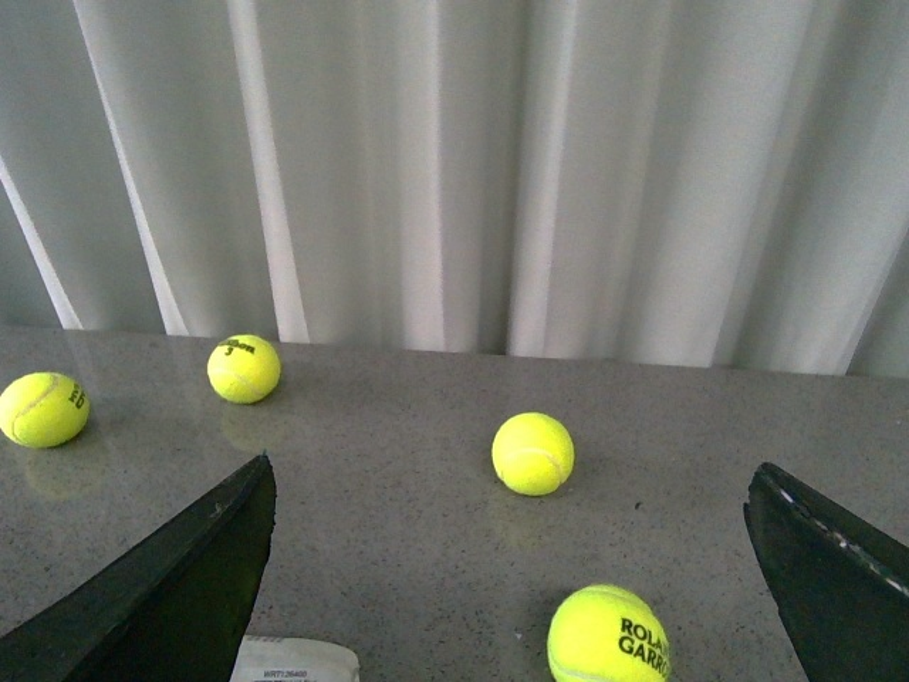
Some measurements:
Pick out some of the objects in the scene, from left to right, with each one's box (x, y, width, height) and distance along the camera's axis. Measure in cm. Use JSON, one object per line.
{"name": "yellow tennis ball", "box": [0, 372, 89, 76], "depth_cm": 49.4}
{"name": "yellow tennis ball", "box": [207, 334, 74, 70], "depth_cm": 55.4}
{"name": "yellow tennis ball", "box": [491, 412, 83, 84], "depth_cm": 44.3}
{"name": "yellow tennis ball", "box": [547, 584, 123, 98], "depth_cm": 29.9}

